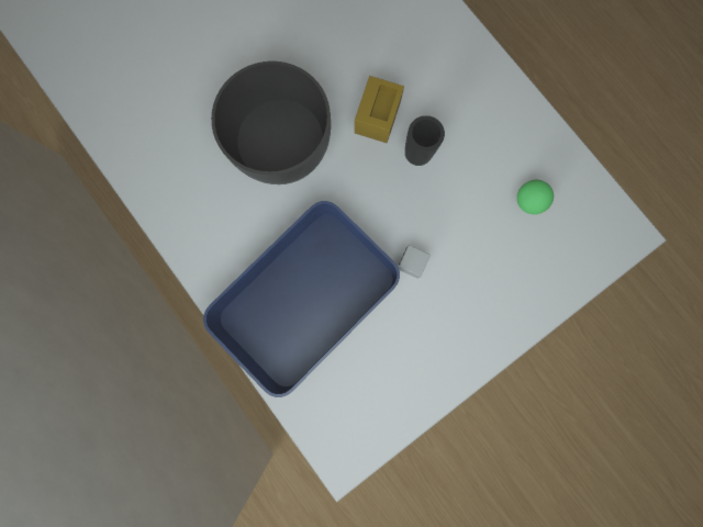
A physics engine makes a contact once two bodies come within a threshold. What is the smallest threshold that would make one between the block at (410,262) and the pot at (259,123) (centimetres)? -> approximately 14.8 cm
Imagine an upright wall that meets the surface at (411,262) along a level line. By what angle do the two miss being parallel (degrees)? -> approximately 90 degrees
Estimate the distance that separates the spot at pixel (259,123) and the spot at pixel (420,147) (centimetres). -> approximately 21.4 cm
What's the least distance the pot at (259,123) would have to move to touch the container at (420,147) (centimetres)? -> approximately 9.0 cm
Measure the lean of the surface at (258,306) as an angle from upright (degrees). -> approximately 90 degrees
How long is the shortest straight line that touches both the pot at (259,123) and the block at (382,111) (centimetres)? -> approximately 2.9 cm
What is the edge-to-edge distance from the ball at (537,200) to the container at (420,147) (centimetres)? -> approximately 11.3 cm
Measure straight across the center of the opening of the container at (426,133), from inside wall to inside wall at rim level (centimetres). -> approximately 3.3 cm
